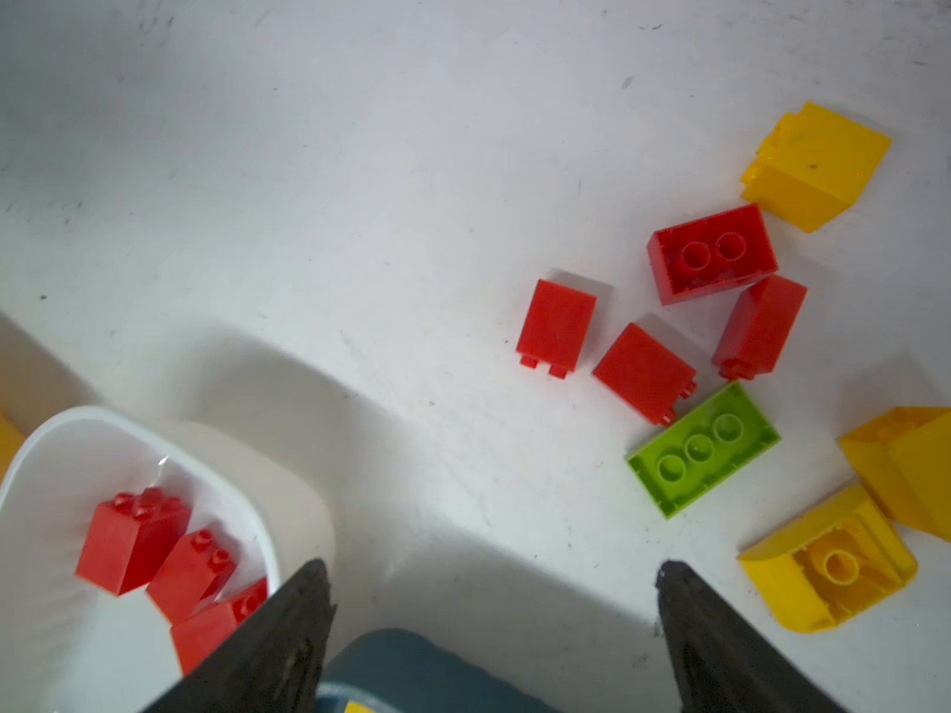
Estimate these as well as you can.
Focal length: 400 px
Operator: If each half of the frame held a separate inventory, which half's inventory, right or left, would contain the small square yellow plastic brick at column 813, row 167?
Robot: right
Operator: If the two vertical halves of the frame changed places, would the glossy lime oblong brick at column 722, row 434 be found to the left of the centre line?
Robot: yes
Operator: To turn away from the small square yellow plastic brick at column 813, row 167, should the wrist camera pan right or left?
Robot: left
